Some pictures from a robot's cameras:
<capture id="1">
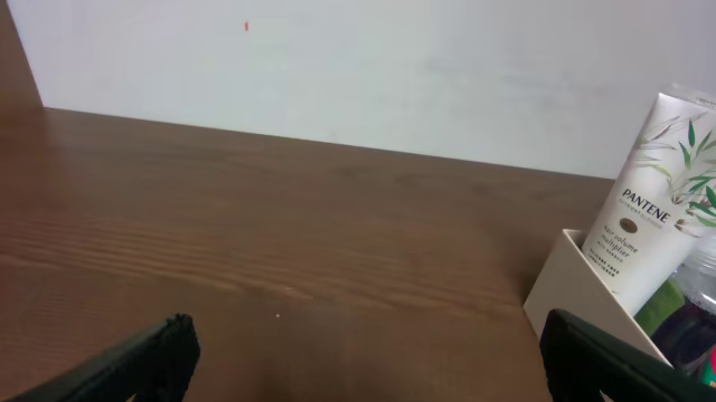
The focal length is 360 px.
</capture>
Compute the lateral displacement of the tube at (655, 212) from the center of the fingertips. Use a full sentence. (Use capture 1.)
The lateral move that lines the hand up with the tube at (655, 212) is 7 in right.
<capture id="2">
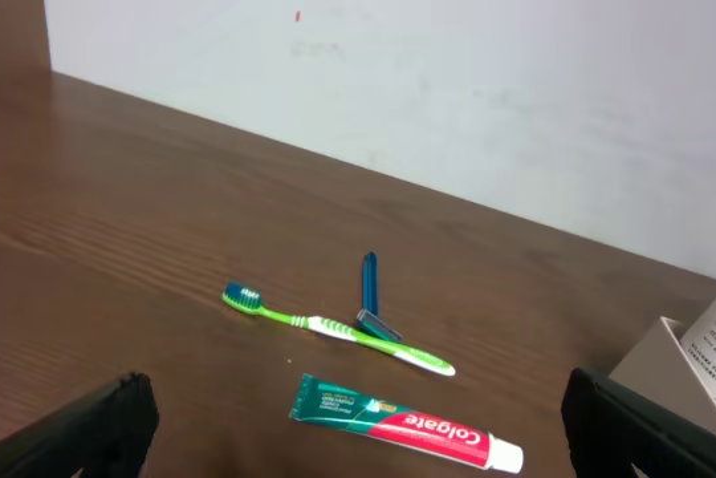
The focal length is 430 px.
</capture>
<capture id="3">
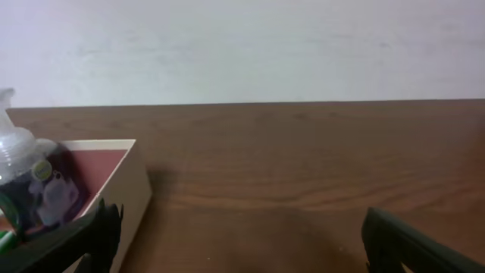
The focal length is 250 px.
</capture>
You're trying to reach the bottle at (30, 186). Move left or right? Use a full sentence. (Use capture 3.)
To line up with the bottle at (30, 186), the gripper must shift left.
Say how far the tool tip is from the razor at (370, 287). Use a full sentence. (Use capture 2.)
The straight-line distance between the gripper tips and the razor at (370, 287) is 11 in.
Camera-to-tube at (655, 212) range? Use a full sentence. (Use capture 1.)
From where the picture was taken, the tube at (655, 212) is about 9 in away.
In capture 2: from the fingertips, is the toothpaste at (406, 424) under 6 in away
No
